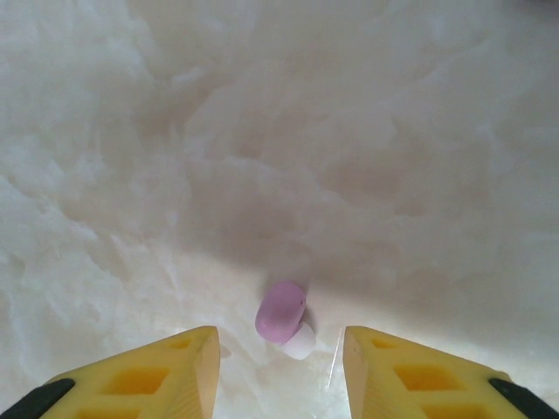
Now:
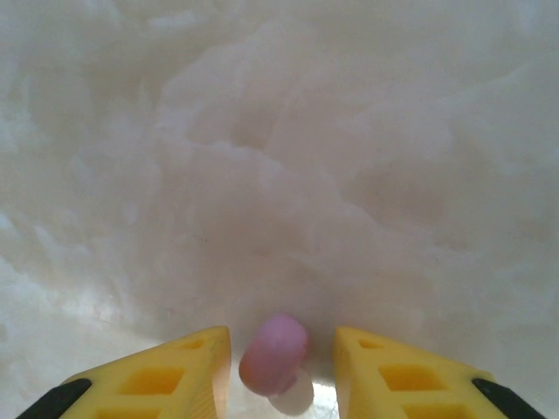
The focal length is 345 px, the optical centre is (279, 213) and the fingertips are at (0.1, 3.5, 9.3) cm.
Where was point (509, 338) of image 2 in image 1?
[467, 284]
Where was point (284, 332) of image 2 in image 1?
[286, 295]
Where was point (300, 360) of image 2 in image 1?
[300, 315]
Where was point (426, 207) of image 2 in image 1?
[384, 185]
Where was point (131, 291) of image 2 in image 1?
[179, 275]
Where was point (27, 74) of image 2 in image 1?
[98, 129]
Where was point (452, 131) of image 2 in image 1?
[394, 123]
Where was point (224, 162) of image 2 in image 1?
[232, 172]
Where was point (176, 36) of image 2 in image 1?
[190, 86]
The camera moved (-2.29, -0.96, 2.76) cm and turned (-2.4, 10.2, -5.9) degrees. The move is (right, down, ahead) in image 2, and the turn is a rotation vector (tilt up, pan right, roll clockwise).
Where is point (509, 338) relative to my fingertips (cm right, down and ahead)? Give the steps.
In image 1: (467, 284)
Lens distortion: small
Corrected for the turn = (467, 284) rotated by (2.4, -10.2, 5.9) degrees = (386, 279)
Parallax in x = 386 − 509 = -123 px
Pixels from centre = 386 − 279 = 107 px
Depth = (focal length × move right − pixels from centre × move ahead) / parallax = (345 × (-2.29) − 107 × 2.76) / (-123) = (-790.05 − 295.32) / (-123) = -1085.37 / (-123) = 8.8 cm
Right of the camera = (x − centre x) × depth / focal length = (509 − 279) × 8.8 / 345 = 5.9 cm
Down from the camera = (y − centre y) × depth / focal length = (338 − 213) × 8.8 / 345 = 3.2 cm
From the fingertips = (right, down, depth) − fingertips = (5.9, 3.2, 8.8) − (0.1, 3.5, 9.3) = (5.8, -0.3, -0.5) cm
Is that point where the fingertips would close? no
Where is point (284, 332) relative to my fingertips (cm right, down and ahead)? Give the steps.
In image 1: (286, 295)
Lens distortion: small
Corrected for the turn = (286, 295) rotated by (2.4, -10.2, 5.9) degrees = (217, 278)
Parallax in x = 217 − 284 = -67 px
Pixels from centre = 217 − 279 = -62 px
Depth = (focal length × move right − pixels from centre × move ahead) / parallax = (345 × (-2.29) − (-62) × 2.76) / (-67) = (-790.05 − (-171.12)) / (-67) = -618.93 / (-67) = 9.2 cm
Right of the camera = (x − centre x) × depth / focal length = (284 − 279) × 9.2 / 345 = 0.1 cm
Down from the camera = (y − centre y) × depth / focal length = (332 − 213) × 9.2 / 345 = 3.2 cm
From the fingertips = (right, down, depth) − fingertips = (0.1, 3.2, 9.2) − (0.1, 3.5, 9.3) = (0.0, -0.3, -0.1) cm
Is that point where the fingertips would close? yes
